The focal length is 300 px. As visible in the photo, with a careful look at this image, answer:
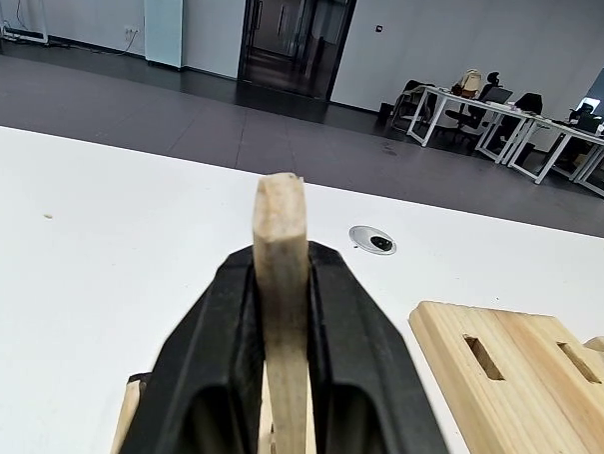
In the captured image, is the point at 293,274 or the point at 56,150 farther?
the point at 56,150

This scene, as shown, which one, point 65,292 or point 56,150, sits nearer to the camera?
point 65,292

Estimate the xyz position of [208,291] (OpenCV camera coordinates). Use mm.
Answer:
(-21, 14, 67)

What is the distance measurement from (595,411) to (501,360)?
63 millimetres

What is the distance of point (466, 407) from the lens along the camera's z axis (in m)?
0.189

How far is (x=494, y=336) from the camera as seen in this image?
23.5cm

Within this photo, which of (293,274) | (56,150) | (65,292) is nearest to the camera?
(293,274)

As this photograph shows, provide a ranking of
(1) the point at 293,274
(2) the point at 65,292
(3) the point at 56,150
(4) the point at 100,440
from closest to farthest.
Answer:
(1) the point at 293,274 → (4) the point at 100,440 → (2) the point at 65,292 → (3) the point at 56,150

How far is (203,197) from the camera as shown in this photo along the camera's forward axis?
0.359 metres

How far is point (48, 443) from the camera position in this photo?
0.454 feet

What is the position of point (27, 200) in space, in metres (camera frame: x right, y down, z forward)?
(-0.254, -0.024, 0.280)

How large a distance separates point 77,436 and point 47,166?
0.990 feet

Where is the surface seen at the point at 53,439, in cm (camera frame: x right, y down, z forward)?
(-12.1, 10.3, 14.0)

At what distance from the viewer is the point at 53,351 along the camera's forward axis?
0.575ft

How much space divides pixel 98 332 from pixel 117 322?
0.040 feet

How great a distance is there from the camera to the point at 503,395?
0.624ft

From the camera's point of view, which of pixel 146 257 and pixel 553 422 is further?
pixel 146 257

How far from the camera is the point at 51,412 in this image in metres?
0.150

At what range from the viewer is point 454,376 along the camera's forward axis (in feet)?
0.661

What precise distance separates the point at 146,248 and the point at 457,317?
271 mm

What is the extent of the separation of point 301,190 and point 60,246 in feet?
0.848

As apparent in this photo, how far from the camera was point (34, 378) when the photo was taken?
0.160 metres
